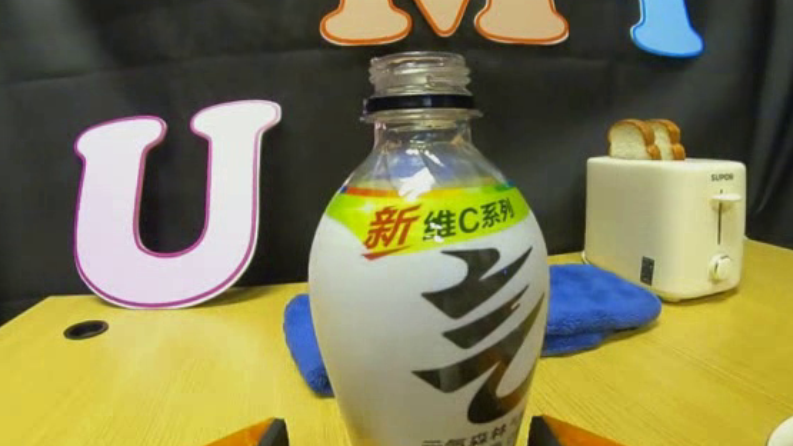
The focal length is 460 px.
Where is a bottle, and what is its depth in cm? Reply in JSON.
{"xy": [426, 252], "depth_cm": 9.0}
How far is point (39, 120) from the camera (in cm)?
45.8
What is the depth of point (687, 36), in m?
0.629
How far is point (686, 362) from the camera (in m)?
0.289
